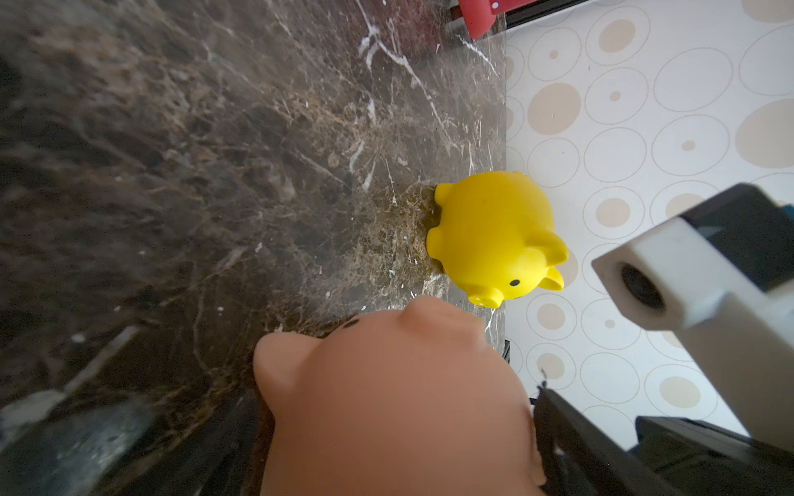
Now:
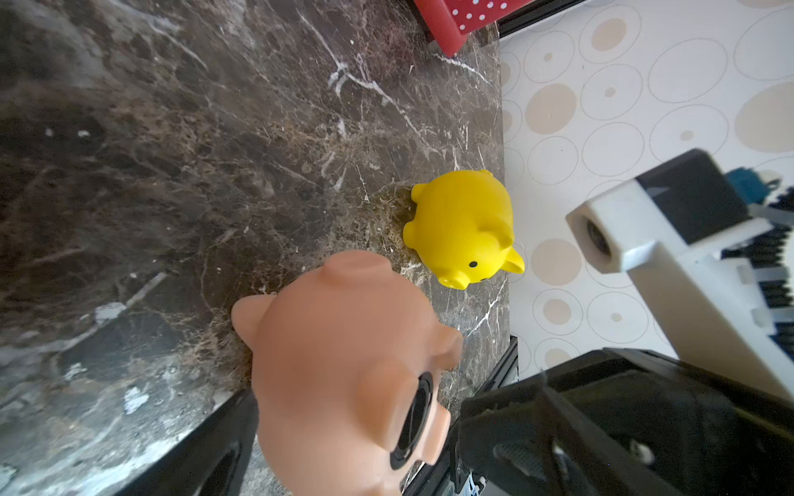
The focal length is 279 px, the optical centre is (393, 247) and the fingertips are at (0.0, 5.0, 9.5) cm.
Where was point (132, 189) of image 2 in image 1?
[77, 187]
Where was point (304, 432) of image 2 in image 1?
out of view
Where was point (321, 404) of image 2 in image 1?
out of view
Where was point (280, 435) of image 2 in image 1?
out of view
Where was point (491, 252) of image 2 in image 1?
[536, 269]
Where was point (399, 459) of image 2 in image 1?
out of view
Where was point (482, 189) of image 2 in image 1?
[526, 195]
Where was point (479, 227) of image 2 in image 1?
[526, 241]
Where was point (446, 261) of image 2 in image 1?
[481, 277]
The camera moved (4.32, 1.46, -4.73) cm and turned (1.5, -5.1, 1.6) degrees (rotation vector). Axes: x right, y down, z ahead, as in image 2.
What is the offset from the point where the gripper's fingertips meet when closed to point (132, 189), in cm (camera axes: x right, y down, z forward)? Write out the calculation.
Same point in image 1: (77, 187)
Lens distortion: small
Corrected for the turn = (77, 187) rotated by (-1.5, 5.1, -1.6) degrees = (129, 207)
Shift in y = 207 − 189 = 18 px
Pixels from centre = 207 − 247 = -40 px
Depth = (focal length × move down − pixels from centre × move ahead) ÷ shift = (279 × 1.46 − (-40) × (-4.73)) ÷ 18 = (407.34 − 189.2) ÷ 18 = 218.14 ÷ 18 = 12.1 cm
Right of the camera = (x − centre x) × depth ÷ focal length = (132 − 393) × 12.1 ÷ 279 = -11.3 cm
Down from the camera = (y − centre y) × depth ÷ focal length = (189 − 247) × 12.1 ÷ 279 = -2.5 cm
From the fingertips = (right, down, depth) − fingertips = (-11.3, -2.5, 12.1) − (0.0, 5.0, 9.5) = (-11.3, -7.5, 2.6) cm
If I closed now, would that point be between the fingertips? no
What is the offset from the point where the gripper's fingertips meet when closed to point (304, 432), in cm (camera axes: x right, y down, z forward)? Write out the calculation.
Same point in image 1: out of view, so can't triangulate
Depth ≈ 10.7 cm
Right of the camera ≈ -3.4 cm
Down from the camera ≈ 6.6 cm
From the fingertips = (right, down, depth) − fingertips = (-3.4, 6.6, 10.7) − (0.0, 5.0, 9.5) = (-3.4, 1.6, 1.2) cm
If I closed now, would that point be between the fingertips? no
